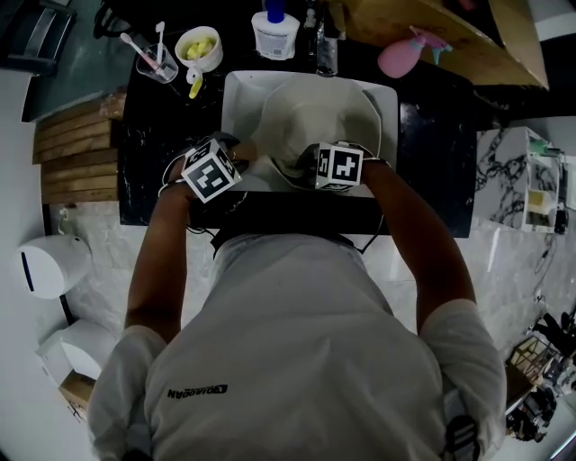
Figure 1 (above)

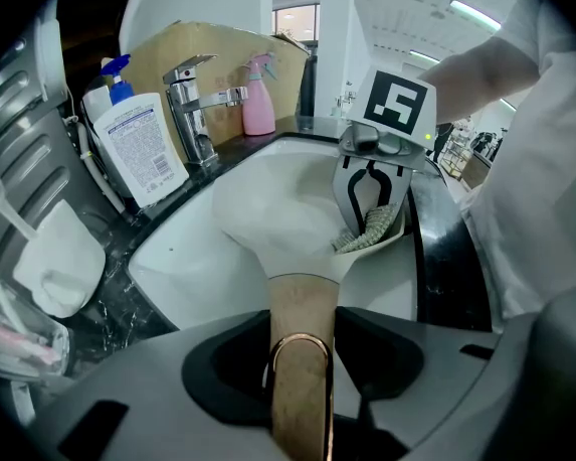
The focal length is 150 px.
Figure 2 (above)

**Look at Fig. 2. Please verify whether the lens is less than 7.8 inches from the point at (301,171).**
nope

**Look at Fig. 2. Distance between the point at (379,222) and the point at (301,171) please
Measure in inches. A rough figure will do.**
approx. 9 inches

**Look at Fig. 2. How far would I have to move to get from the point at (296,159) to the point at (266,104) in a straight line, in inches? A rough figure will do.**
approx. 7 inches

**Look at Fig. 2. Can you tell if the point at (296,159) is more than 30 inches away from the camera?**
nope

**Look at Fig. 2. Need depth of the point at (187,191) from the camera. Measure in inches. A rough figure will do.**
approx. 8 inches

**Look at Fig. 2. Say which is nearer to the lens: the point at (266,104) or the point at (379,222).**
the point at (379,222)

